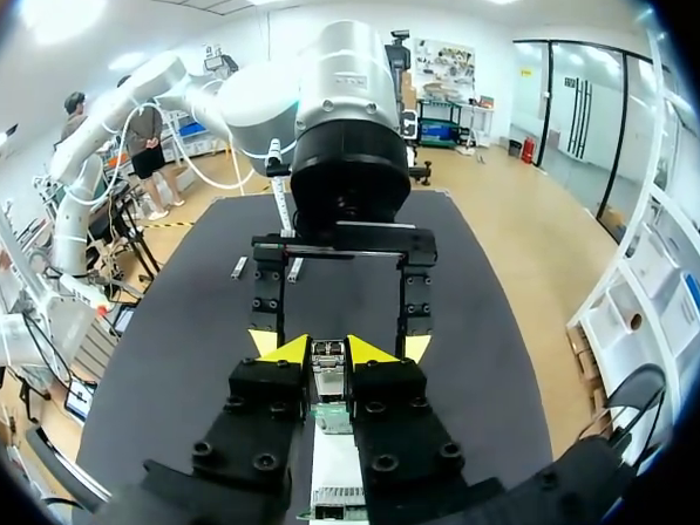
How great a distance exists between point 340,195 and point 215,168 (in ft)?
12.66

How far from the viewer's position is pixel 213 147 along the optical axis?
11.513 feet

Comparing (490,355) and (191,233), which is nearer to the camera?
(490,355)

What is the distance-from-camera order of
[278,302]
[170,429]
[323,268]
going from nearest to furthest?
1. [278,302]
2. [170,429]
3. [323,268]

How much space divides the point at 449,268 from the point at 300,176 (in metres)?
0.36

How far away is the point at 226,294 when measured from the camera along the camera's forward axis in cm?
38.5

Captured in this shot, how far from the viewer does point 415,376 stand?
0.278 ft

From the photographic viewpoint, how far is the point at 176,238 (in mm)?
1848

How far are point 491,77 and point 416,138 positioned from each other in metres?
1.97

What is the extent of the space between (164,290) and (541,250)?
86.55 inches

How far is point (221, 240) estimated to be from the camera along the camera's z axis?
0.50 metres

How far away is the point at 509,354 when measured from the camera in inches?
11.07

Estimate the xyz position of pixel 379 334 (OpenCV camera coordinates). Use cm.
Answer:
(4.1, 9.9, 33.0)

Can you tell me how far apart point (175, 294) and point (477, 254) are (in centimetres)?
58.6

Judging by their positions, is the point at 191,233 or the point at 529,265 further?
the point at 529,265

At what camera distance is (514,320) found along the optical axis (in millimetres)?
322

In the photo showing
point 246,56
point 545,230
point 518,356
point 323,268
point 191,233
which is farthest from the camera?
point 246,56

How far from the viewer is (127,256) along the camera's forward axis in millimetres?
1684

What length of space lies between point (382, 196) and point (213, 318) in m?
0.34

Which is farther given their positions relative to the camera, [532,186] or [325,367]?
[532,186]

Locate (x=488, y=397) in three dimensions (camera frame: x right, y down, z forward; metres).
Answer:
(0.175, 0.172, 0.241)

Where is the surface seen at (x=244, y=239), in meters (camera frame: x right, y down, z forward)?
(-0.226, -0.048, 0.497)

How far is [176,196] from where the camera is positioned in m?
2.30
